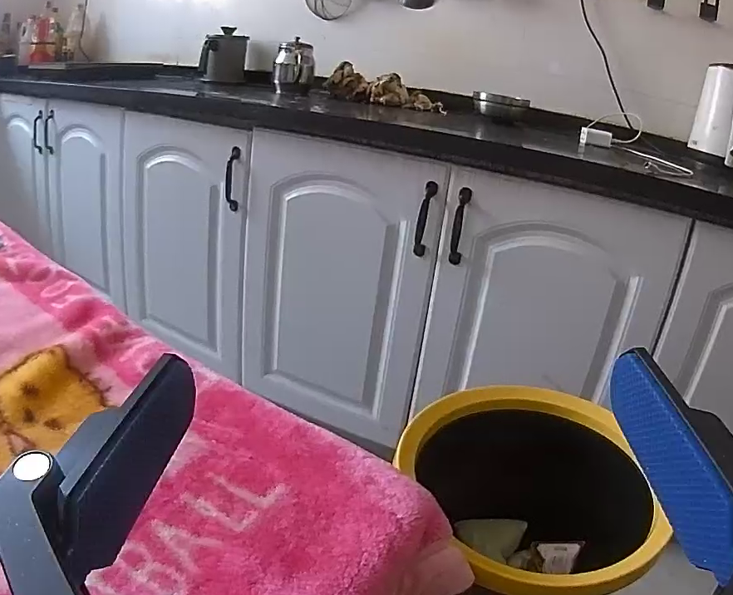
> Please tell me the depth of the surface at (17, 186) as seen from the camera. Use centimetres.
about 137.0 centimetres
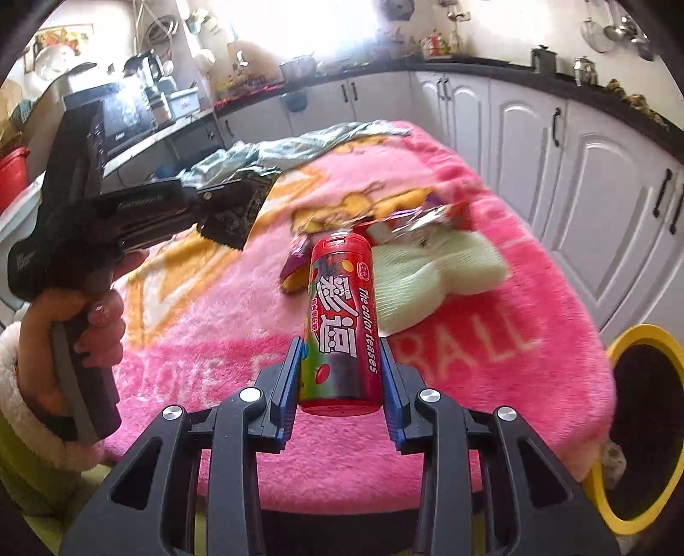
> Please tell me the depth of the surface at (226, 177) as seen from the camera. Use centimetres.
about 54.6 centimetres
